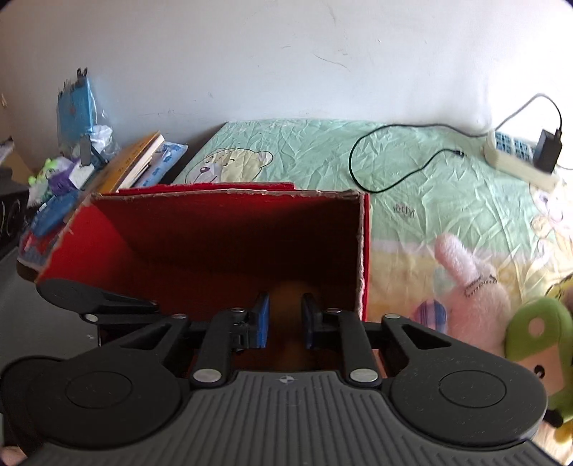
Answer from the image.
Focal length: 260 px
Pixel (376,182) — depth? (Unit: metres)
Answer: ~0.343 m.
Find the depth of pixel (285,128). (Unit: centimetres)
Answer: ~47.2 cm.
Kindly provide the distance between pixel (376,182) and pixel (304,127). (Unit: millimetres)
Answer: ~194 mm.
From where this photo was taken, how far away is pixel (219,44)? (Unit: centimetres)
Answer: ~40.2 cm.
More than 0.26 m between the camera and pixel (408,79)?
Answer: Yes.
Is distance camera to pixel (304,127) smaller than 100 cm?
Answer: Yes.
